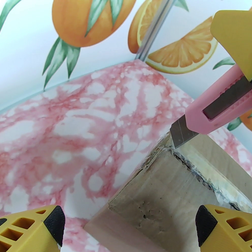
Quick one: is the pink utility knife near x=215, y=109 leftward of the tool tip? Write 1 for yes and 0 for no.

0

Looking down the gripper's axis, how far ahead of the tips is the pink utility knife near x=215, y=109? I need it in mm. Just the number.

29

